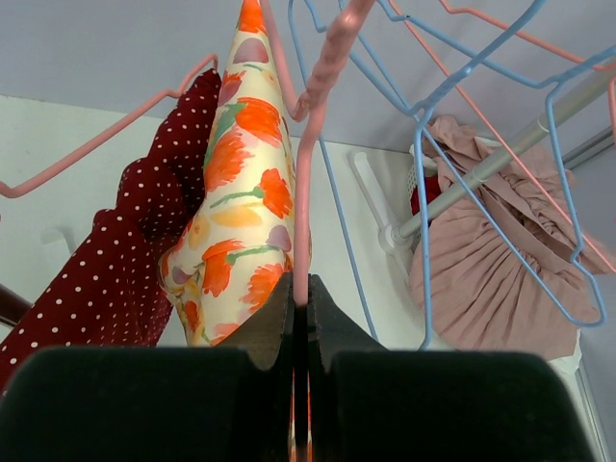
**Question:** What's nearer the camera in this picture, the surface at x=520, y=286 or the surface at x=491, y=118?
**Answer:** The surface at x=520, y=286.

**Question:** For the surface at x=497, y=185 and the surface at x=576, y=139, which is farther from the camera?
**Answer:** The surface at x=576, y=139.

**Question:** If I'm looking through this camera, how far away is the surface at x=113, y=204?
**Answer:** Roughly 0.593 metres.

